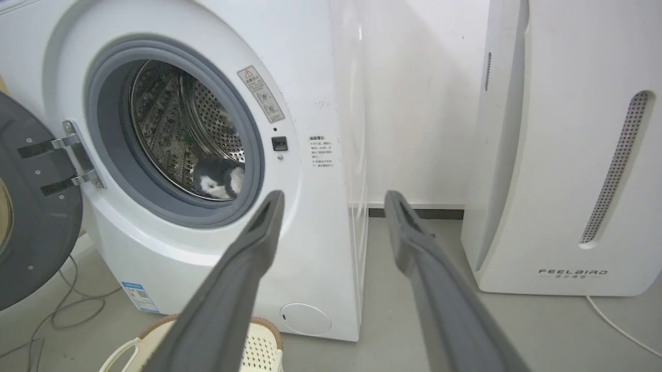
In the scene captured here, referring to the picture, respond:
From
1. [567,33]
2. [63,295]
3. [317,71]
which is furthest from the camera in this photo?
[63,295]

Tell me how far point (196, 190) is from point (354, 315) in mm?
452

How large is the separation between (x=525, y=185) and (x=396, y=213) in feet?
1.742

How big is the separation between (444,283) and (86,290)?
1.192m

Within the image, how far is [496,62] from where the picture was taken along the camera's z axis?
49.8 centimetres

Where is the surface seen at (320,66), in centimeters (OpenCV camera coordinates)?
(-1.1, -14.5, 31.4)

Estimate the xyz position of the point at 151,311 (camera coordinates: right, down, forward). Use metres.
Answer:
(-0.487, 0.350, 0.682)

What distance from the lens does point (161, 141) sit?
580mm

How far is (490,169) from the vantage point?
56.2 centimetres

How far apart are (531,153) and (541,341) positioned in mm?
432

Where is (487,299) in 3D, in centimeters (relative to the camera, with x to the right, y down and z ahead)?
(41.3, 30.3, 65.2)

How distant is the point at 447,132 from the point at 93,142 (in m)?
0.904

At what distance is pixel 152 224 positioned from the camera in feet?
1.781

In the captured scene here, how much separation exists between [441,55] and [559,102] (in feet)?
1.299

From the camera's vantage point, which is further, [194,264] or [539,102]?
[194,264]

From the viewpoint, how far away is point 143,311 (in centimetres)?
69.5

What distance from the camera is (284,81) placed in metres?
0.330

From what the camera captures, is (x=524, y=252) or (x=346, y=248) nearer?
(x=346, y=248)

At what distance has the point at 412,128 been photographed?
838 mm

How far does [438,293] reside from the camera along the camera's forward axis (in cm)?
6.9

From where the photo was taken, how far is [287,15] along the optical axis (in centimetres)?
29.5

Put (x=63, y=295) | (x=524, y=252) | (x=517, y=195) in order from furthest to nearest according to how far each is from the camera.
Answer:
(x=63, y=295) > (x=524, y=252) > (x=517, y=195)

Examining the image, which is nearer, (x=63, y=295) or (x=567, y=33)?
(x=567, y=33)
